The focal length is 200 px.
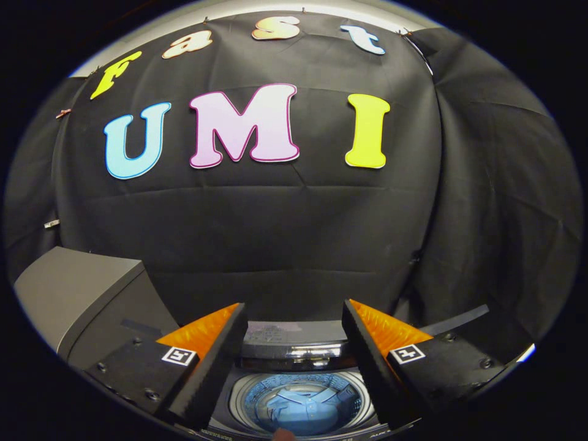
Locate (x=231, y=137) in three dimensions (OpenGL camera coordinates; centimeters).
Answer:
(-26.2, 40.0, -74.6)

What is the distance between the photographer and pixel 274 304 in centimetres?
98.5

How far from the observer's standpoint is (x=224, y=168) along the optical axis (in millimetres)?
779

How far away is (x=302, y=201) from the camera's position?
845mm

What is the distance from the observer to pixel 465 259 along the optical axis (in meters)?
0.698

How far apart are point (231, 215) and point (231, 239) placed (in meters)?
0.122

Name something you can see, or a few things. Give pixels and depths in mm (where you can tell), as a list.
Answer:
- black cloth wall (291,245): 895 mm
- dark glossy band (297,352)
- blue garment (300,409)
- dark strip (454,321)

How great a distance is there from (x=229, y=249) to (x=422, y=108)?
1.288 m

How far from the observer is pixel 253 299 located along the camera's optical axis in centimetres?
96.9

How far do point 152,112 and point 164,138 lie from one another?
20.3 centimetres

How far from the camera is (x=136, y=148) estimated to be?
0.680 meters

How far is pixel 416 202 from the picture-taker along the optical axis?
0.882 m

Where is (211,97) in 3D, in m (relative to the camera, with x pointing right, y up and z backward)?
(-0.366, 0.627, -0.670)

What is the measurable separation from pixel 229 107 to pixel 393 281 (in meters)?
1.317

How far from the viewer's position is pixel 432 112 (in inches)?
28.73
